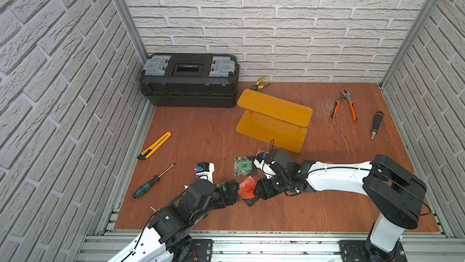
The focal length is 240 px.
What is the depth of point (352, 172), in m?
0.541
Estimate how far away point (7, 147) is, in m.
0.522
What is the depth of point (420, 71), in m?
1.001
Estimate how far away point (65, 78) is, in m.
0.676
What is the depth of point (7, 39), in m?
0.513
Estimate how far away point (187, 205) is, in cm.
61.5
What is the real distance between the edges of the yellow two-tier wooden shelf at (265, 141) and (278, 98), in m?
0.193
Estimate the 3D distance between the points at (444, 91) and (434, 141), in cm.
19.2
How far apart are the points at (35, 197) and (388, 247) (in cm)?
89.8
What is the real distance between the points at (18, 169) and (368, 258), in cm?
95.6
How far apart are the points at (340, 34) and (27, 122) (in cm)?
109.1
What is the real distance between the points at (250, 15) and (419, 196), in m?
0.832
